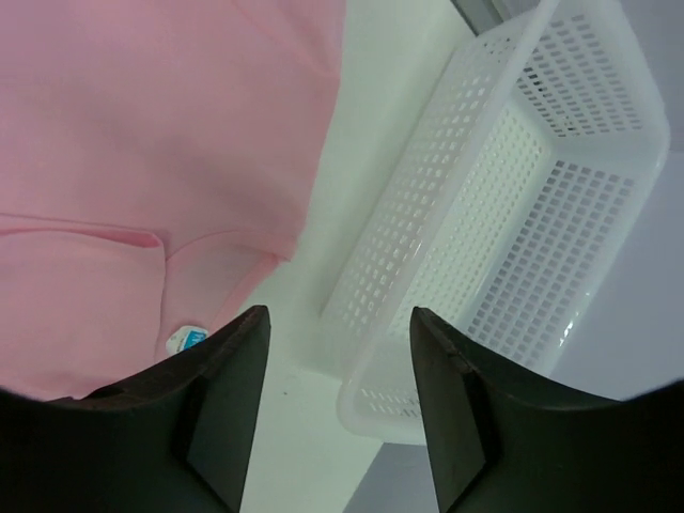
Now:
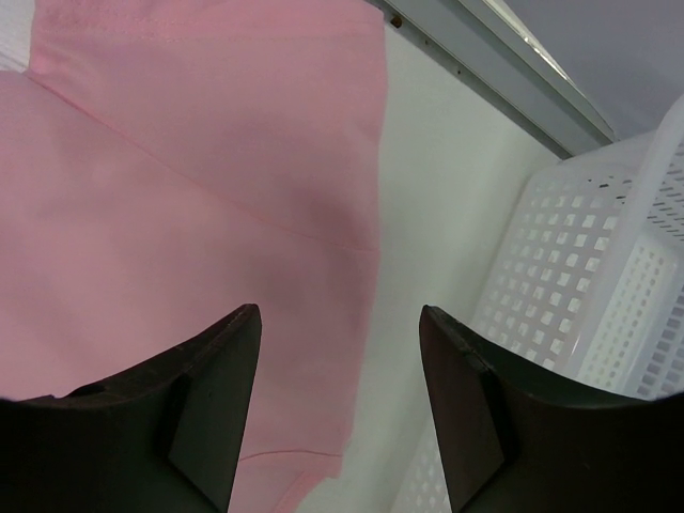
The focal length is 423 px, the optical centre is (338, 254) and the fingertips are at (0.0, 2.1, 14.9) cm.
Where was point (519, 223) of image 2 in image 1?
[441, 91]
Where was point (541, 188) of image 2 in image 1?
[458, 61]
